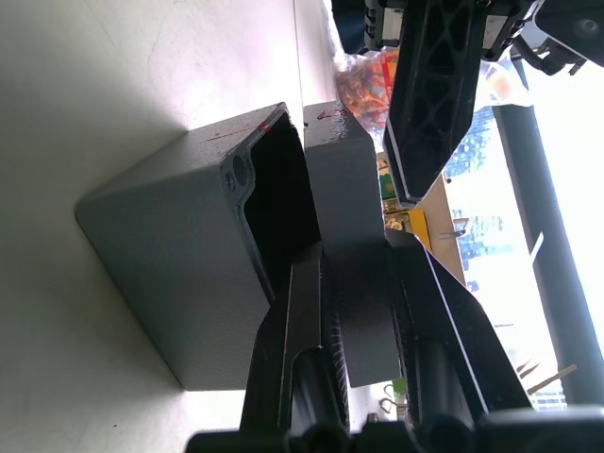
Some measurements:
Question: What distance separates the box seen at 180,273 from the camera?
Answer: The camera is 88 millimeters from the box seen at 180,273.

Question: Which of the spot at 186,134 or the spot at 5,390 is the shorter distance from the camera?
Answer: That's the spot at 5,390.

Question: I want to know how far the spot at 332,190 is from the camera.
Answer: It's about 80 millimeters away.

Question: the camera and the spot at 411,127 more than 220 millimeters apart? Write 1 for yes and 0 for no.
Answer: 0

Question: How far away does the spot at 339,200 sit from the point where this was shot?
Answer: It's about 81 millimeters away.

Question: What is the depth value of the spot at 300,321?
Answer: Roughly 69 millimeters from the viewpoint.

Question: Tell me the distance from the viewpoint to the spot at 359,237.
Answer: Roughly 84 millimeters from the viewpoint.

